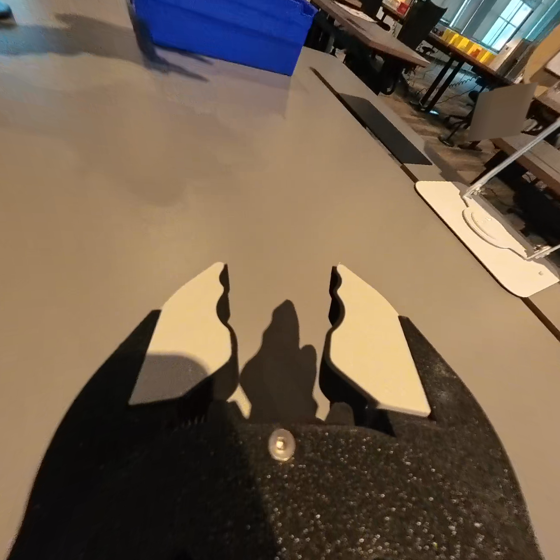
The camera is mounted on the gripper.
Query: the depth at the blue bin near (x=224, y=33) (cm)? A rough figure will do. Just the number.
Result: 40
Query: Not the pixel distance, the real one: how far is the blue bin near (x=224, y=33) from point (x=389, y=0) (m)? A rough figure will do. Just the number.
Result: 5.63
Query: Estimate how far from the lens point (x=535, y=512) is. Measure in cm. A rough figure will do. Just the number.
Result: 17
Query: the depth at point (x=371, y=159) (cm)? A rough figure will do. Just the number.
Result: 40
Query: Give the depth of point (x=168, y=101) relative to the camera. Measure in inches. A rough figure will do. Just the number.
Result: 12
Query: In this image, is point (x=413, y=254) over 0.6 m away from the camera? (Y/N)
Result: N
